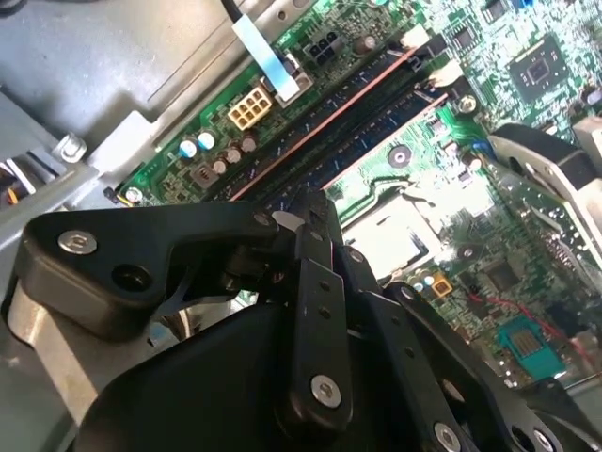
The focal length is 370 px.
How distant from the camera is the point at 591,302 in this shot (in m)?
0.189

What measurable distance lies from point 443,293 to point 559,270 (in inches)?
2.81

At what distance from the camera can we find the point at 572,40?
165 millimetres

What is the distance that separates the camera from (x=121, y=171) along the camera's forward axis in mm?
196

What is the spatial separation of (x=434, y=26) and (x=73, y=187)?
0.587ft

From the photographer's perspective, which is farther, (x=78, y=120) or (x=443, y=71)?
(x=78, y=120)

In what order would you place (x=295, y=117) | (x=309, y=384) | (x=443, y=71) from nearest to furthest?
(x=309, y=384), (x=443, y=71), (x=295, y=117)

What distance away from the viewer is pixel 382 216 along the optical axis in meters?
0.200

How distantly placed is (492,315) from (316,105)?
17.8cm

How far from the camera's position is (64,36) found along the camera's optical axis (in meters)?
0.174

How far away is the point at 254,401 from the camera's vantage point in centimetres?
6.3

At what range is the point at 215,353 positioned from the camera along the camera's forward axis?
0.068m

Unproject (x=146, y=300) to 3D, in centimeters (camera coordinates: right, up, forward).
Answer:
(-2.8, -1.4, 6.7)

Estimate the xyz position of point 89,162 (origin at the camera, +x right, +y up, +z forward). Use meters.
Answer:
(-0.108, 0.032, 0.190)

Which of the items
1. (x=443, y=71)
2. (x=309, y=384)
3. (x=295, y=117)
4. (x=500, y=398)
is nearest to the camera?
(x=309, y=384)

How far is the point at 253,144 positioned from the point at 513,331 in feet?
0.666

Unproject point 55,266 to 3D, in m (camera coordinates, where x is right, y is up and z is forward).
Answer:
(-0.042, -0.007, 0.063)

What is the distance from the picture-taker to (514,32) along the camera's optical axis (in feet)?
0.534

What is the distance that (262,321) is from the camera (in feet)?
0.265

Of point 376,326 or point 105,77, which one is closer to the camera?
point 376,326

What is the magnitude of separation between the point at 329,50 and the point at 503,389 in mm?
134

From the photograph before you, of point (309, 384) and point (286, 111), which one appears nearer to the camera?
point (309, 384)

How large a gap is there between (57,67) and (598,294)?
272 millimetres
